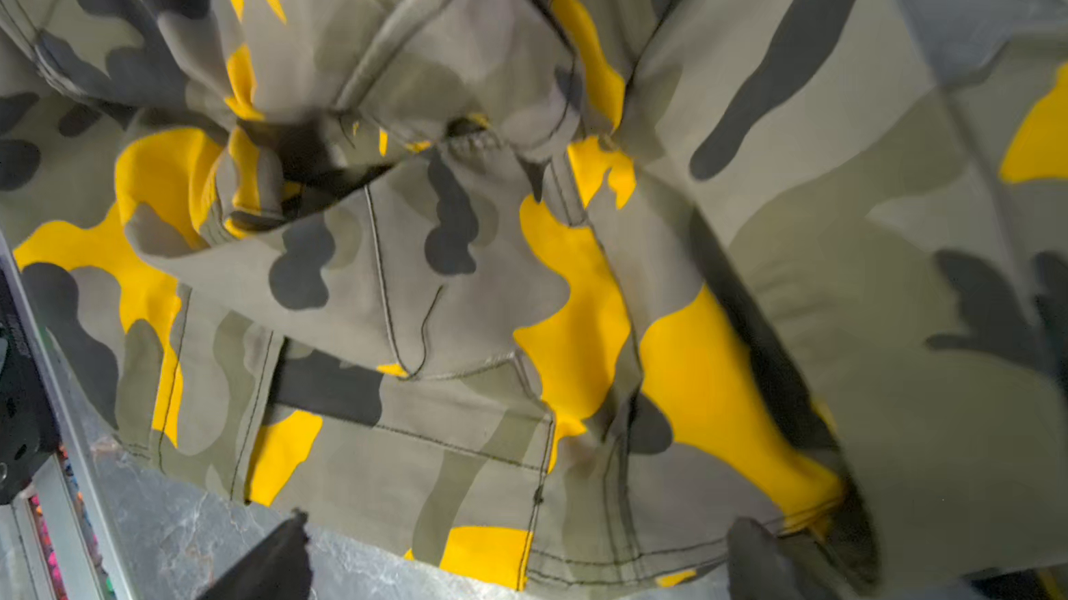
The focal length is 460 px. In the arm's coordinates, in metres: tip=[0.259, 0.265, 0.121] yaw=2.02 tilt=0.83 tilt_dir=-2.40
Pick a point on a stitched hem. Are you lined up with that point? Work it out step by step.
Stitched hem: at (599, 564)
Spot straight below the gripper: (583, 500)
Gap right in the picture ≈ 0.005 m
Gap up in the picture ≈ -0.020 m
Picture right, in the arm's axes = (cos(yaw), sin(yaw)) = (cos(2.02), sin(2.02)) = (-0.434, 0.901)
Picture up, in the arm's axes = (-sin(yaw), cos(yaw)) = (-0.901, -0.434)
Move = gap right × picture right + gap up × picture up = 0.005 × (-0.434, 0.901) + (-0.020) × (-0.901, -0.434) = (0.016, 0.013) m
Target = tip + move = (0.259, 0.265) + (0.016, 0.013) = (0.275, 0.278) m
Length of the move = √(0.016² + 0.013²) = 0.021 m
Lined up (within 0.02 m)? 0.021 ≥ 0.02, so no
